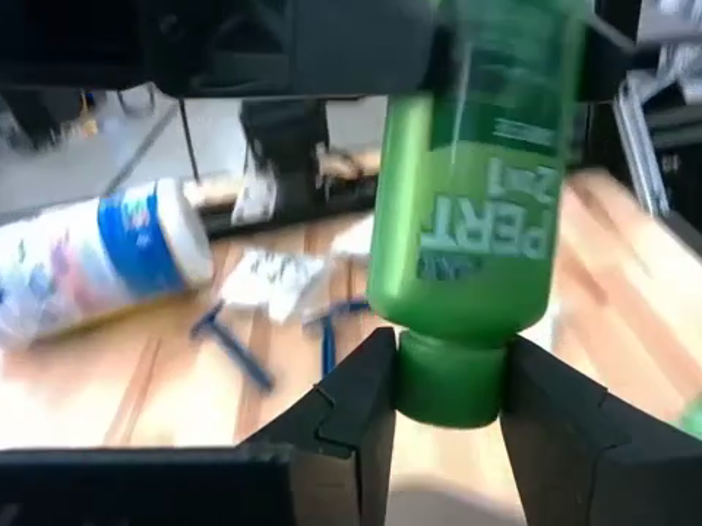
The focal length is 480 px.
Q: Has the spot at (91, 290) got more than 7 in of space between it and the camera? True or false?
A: true
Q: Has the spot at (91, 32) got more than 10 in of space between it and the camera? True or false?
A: false
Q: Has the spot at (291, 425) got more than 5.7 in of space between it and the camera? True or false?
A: false
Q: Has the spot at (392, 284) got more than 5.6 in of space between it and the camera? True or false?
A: false
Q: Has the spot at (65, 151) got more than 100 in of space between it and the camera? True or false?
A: true
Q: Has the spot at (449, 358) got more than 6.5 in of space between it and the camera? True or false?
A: false
